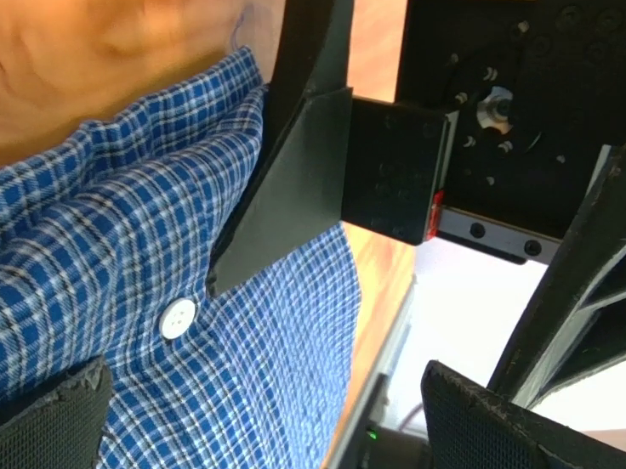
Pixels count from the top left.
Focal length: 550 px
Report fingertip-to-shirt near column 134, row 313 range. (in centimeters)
Around 3.8 cm, I'd say.
